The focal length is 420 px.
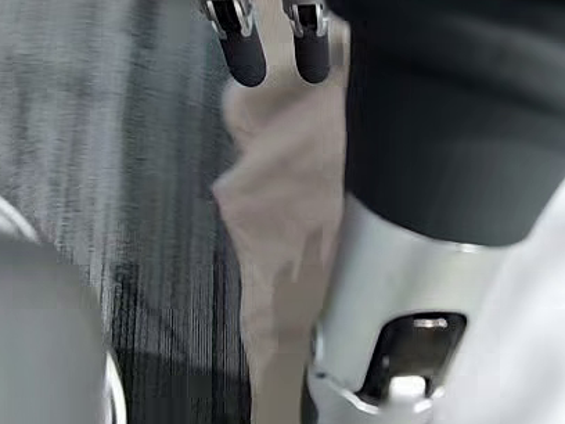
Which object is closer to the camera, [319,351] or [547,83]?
[547,83]

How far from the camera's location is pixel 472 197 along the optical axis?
61 millimetres

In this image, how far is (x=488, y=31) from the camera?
5.0 centimetres

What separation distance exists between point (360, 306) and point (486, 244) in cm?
2.5

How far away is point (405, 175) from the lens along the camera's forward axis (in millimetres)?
63

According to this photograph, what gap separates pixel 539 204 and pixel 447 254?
1.7cm

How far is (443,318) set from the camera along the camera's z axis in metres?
0.072

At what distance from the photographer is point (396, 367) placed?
0.078 meters

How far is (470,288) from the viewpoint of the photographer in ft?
0.226

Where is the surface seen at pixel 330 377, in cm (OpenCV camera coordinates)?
(1.0, 3.4, 8.6)

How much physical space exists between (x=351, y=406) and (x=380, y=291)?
3.1cm

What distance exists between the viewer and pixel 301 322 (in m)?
0.196

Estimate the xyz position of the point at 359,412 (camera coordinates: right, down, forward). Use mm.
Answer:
(16, 42, 87)

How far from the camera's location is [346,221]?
0.075 metres

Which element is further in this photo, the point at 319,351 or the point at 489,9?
the point at 319,351

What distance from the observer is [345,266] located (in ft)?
0.251

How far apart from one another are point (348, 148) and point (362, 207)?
0.010 m

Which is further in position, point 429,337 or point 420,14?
point 429,337

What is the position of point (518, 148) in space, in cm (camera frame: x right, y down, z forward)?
(3.4, -0.9, 5.7)

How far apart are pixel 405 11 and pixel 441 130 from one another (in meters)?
0.017

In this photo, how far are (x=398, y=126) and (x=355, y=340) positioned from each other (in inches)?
1.62
